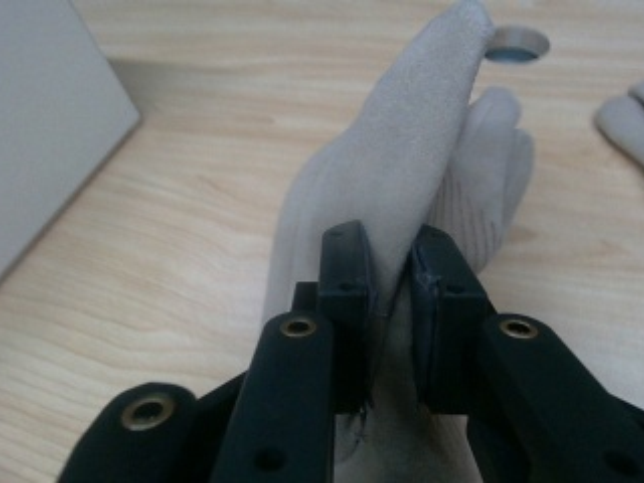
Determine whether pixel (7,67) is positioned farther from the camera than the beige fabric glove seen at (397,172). Yes
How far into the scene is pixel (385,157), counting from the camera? 4.0 inches
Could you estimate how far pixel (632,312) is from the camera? 6.9 inches
